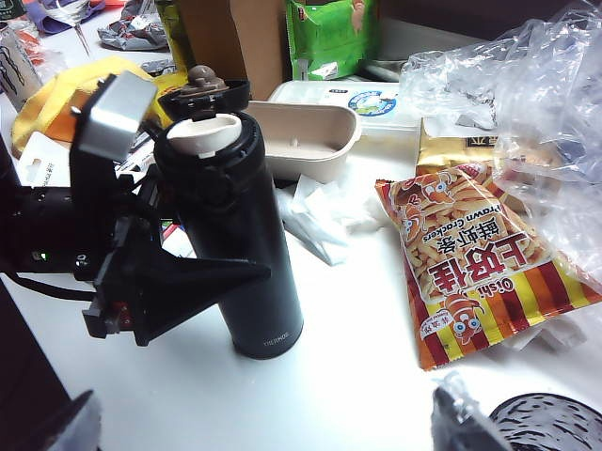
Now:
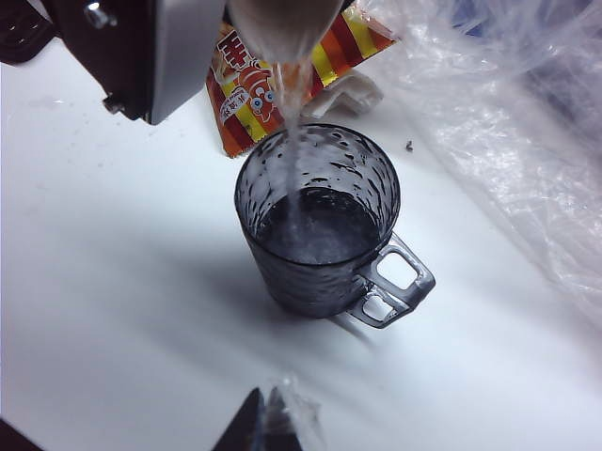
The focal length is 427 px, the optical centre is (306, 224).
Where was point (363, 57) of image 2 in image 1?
[573, 306]
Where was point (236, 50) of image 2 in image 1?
[446, 277]
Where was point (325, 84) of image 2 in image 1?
[532, 323]
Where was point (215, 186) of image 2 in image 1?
[409, 398]
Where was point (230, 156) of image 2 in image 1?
[425, 369]
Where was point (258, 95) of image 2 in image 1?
[462, 320]
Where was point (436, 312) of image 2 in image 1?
out of view
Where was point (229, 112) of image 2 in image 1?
[431, 329]
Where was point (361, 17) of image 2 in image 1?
[574, 271]
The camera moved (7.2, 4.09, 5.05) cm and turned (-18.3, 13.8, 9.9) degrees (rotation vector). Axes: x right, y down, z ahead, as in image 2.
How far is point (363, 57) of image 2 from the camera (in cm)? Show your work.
In image 1: (573, 306)
Lens distortion: small
Without the rotation = (573, 306) rotated by (18.3, -13.8, -9.9) degrees = (445, 133)
Parallax in x = 445 - 363 = 82 px
Pixels from centre = 445 - 306 = 139 px
Depth = (focal length * move right - pixels from centre * move ahead) / parallax = (427 * 7.2 - 139 * 5.05) / 82 = (3074.4 - 701.95) / 82 = 2372.45 / 82 = 28.9 cm
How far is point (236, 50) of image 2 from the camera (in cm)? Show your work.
In image 1: (446, 277)
Lens distortion: small
Without the rotation = (446, 277) rotated by (18.3, -13.8, -9.9) degrees = (335, 124)
Parallax in x = 335 - 236 = 99 px
Pixels from centre = 335 - 306 = 29 px
Depth = (focal length * move right - pixels from centre * move ahead) / parallax = (427 * 7.2 - 29 * 5.05) / 99 = (3074.4 - 146.45) / 99 = 2927.95 / 99 = 29.6 cm
